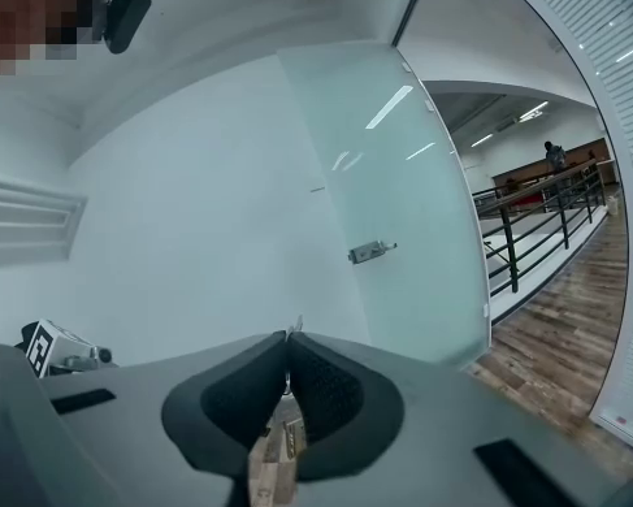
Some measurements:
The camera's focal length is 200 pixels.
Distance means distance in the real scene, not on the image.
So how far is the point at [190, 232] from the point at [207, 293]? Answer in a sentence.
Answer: Measured point to point, the point at [190, 232] and the point at [207, 293] are 36.2 centimeters apart.
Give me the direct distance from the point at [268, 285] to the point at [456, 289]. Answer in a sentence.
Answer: From the point at [268, 285] to the point at [456, 289] it is 109.9 centimeters.
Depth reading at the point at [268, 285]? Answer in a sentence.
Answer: The point at [268, 285] has a depth from the camera of 100.6 centimeters.
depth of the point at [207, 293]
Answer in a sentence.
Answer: The point at [207, 293] has a depth from the camera of 98.2 centimeters.
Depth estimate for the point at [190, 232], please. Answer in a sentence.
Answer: The distance between the lens and the point at [190, 232] is 96.5 centimeters.
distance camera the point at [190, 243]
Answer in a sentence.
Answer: From the lens, the point at [190, 243] is about 96.7 centimeters away.
